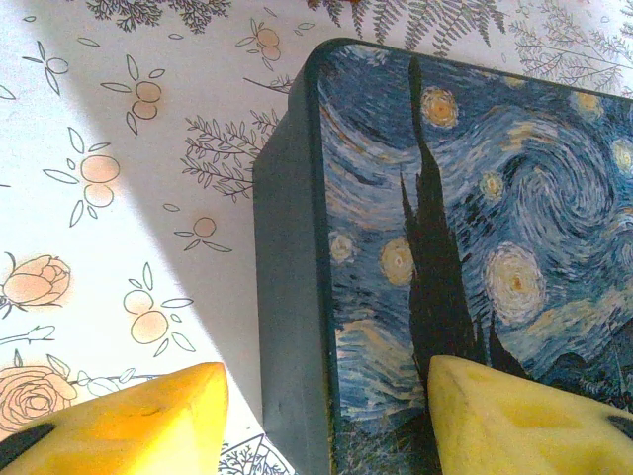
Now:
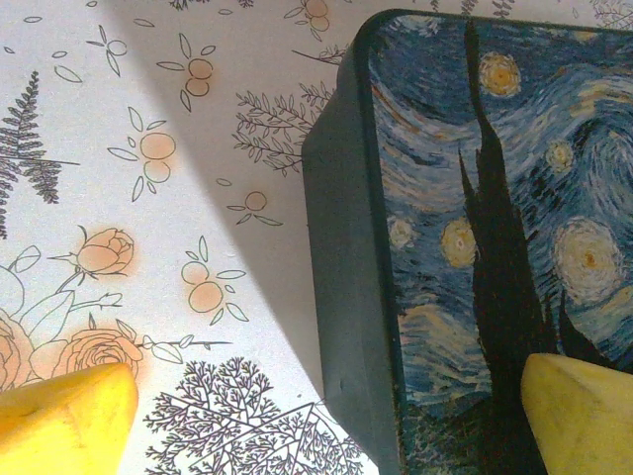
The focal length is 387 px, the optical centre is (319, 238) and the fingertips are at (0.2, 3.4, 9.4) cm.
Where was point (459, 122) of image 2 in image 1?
[401, 147]
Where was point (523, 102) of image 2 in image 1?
[460, 134]
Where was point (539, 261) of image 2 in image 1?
[472, 282]
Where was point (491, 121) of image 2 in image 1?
[430, 148]
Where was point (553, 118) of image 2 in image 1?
[486, 151]
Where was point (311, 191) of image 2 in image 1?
[259, 214]
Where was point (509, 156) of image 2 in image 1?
[447, 182]
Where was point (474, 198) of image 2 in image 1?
[413, 219]
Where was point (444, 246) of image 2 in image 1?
[383, 264]
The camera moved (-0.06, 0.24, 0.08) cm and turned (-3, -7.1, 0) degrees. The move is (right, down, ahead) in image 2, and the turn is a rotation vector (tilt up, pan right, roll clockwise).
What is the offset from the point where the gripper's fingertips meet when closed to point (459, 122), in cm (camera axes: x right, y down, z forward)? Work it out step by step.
Same point in image 1: (401, 147)
Lens distortion: small
Without the rotation = (401, 147) rotated by (3, 7.1, 0) degrees = (454, 122)
Shift in x = 454 - 459 = -5 px, too small to triangulate
Depth by eye ≈ 9.7 cm
Right of the camera = (x - centre x) × depth / focal length = (459 - 319) × 9.7 / 387 = 3.5 cm
Down from the camera = (y - centre y) × depth / focal length = (122 - 238) × 9.7 / 387 = -2.9 cm
Offset = (right, down, depth) - fingertips = (3.5, -2.9, 9.7) - (0.2, 3.4, 9.4) = (3.3, -6.3, 0.3) cm
Between the fingers? no
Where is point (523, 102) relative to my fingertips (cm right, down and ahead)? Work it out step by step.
Same point in image 1: (460, 134)
Lens distortion: small
Without the rotation = (460, 134) rotated by (3, 7.1, 0) degrees = (520, 105)
Shift in x = 520 - 523 = -3 px, too small to triangulate
Depth by eye ≈ 10.3 cm
Right of the camera = (x - centre x) × depth / focal length = (523 - 319) × 10.3 / 387 = 5.4 cm
Down from the camera = (y - centre y) × depth / focal length = (102 - 238) × 10.3 / 387 = -3.6 cm
Offset = (right, down, depth) - fingertips = (5.4, -3.6, 10.3) - (0.2, 3.4, 9.4) = (5.2, -7.0, 0.9) cm
Between the fingers? no
